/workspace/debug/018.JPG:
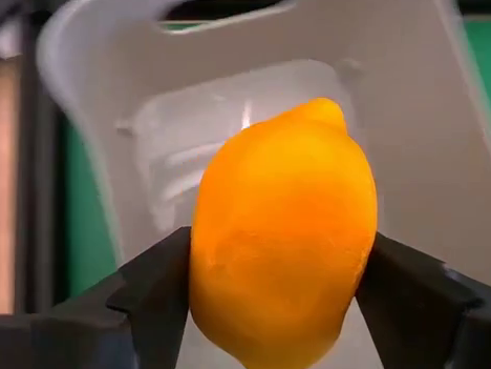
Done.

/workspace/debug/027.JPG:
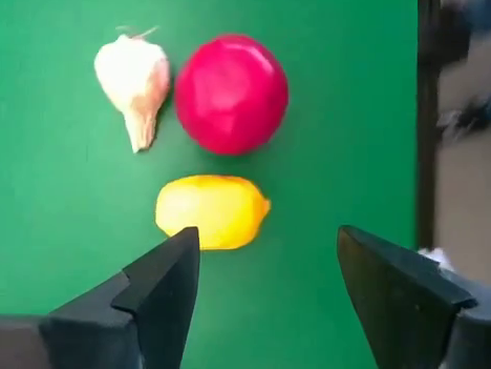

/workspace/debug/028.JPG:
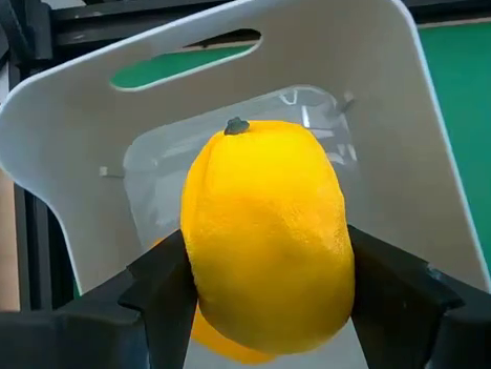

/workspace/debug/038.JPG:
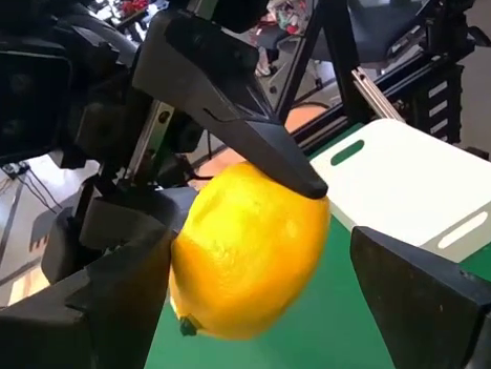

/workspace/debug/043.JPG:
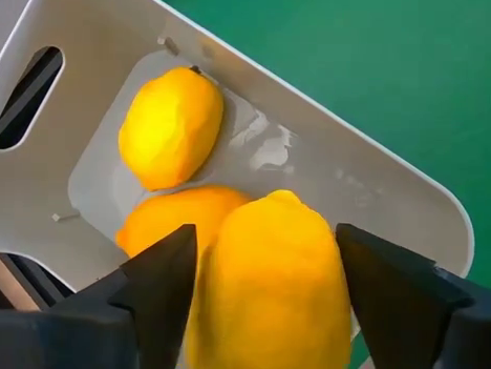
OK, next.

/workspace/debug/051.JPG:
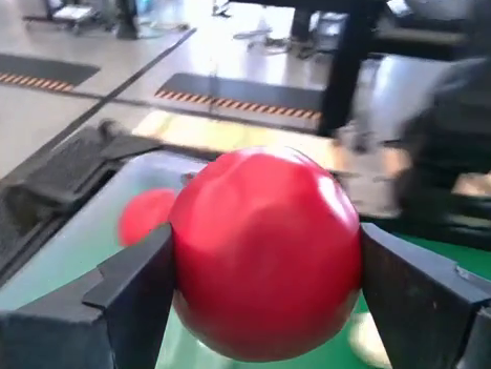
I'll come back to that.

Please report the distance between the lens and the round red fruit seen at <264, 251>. 8.4 cm
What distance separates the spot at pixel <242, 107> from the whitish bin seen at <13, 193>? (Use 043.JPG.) 13.8 cm
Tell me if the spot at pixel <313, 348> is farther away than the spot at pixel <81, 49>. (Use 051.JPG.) No
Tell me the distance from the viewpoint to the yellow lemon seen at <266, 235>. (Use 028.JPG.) 7.9 cm
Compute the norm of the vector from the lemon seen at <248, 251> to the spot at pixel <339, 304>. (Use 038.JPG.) 33.4 cm
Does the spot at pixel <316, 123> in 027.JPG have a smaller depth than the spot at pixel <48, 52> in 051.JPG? Yes
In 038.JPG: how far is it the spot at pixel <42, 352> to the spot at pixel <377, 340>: 37.0 cm
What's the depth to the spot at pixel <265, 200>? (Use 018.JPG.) 7.8 cm
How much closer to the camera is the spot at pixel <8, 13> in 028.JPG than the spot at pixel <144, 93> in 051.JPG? 215.9 cm
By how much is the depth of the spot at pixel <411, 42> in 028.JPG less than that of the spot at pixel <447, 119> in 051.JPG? 18.7 cm
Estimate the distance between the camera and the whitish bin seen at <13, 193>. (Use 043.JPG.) 18.0 cm
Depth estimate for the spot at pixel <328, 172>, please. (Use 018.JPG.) 7.8 cm
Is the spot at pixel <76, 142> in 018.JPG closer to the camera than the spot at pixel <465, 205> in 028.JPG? No
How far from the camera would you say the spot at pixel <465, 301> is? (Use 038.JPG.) 6.4 cm
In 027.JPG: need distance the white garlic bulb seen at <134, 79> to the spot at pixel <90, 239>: 11.7 cm
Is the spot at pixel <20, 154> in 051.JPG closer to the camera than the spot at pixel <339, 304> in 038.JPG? No
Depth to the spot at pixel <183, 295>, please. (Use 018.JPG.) 9.1 cm
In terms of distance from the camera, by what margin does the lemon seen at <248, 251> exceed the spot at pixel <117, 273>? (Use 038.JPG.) 2.8 cm
